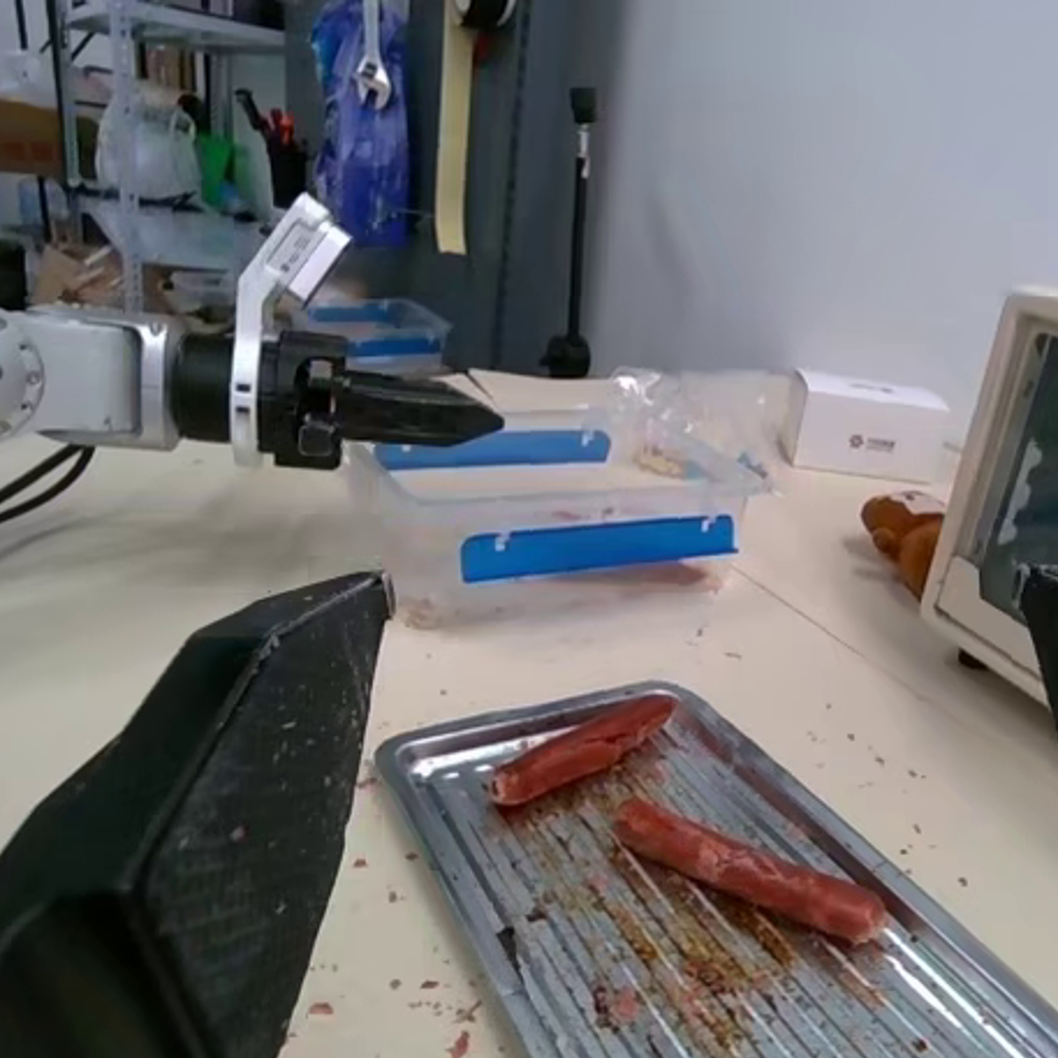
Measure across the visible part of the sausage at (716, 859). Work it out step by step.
True span ≈ 9.3 cm
Edge pixels: (614, 819), (883, 925)
Apparent span = sqrt((883 - 614)^2 + (925 - 819)^2) = 289 px
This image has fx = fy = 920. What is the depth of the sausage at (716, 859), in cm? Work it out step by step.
Distance from the camera = focal length * true span / apparent span = 920 * 9.3 / 289 = 29.6 cm
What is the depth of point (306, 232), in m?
0.397
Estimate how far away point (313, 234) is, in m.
0.398
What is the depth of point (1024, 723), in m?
0.444
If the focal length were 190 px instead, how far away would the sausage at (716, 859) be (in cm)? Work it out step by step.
Distance from the camera = focal length * true span / apparent span = 190 * 9.3 / 289 = 6.1 cm
